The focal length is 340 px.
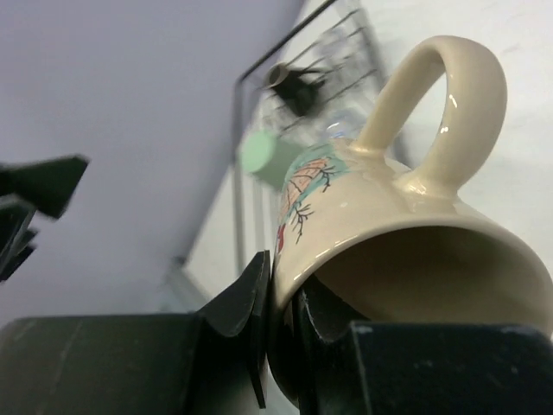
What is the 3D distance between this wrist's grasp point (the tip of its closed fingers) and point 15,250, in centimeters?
20.7

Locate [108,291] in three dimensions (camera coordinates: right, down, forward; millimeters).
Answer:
(-386, 174, 744)

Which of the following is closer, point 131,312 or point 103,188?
point 103,188

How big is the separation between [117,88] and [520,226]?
0.652 metres

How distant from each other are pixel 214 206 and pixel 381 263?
641 millimetres

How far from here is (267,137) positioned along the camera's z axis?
0.435 m

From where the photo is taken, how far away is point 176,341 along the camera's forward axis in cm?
3.3

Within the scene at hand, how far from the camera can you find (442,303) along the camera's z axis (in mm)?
139

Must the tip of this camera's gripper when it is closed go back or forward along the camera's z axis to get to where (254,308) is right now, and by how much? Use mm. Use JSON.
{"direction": "back", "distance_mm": 64}

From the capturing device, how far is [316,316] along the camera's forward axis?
79 mm

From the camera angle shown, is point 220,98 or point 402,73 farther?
point 220,98

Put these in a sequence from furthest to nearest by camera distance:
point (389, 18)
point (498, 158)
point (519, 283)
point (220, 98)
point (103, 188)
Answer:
1. point (220, 98)
2. point (103, 188)
3. point (389, 18)
4. point (498, 158)
5. point (519, 283)

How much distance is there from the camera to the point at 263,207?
2.103 feet

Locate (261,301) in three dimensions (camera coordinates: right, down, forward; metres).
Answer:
(-0.006, 0.024, 0.091)

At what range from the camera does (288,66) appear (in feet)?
1.770

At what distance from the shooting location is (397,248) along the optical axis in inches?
6.10

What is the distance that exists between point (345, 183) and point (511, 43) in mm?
426

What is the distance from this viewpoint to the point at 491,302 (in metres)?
0.122

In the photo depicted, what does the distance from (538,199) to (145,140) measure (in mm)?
642

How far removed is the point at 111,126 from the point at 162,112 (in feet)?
0.324

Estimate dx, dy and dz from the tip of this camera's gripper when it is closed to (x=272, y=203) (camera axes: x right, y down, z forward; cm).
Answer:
(-1.9, -3.5, 47.8)

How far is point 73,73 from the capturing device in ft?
1.850

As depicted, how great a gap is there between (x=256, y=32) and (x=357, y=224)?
0.749 meters

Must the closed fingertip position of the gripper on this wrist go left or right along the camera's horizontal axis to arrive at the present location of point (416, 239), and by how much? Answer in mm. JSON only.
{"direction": "right", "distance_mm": 60}

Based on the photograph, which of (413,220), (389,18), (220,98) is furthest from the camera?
(220,98)

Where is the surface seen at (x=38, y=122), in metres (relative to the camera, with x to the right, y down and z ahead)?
(-0.410, -0.151, 0.561)

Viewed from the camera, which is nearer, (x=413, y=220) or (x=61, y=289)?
(x=413, y=220)
